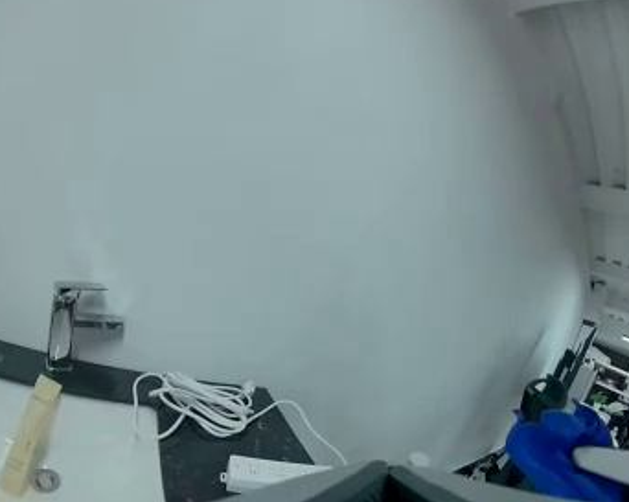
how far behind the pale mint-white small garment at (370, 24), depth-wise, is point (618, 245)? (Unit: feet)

This image doesn't seem to have a pale mint-white small garment in it.

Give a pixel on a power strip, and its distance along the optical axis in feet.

(269, 473), 1.7 ft

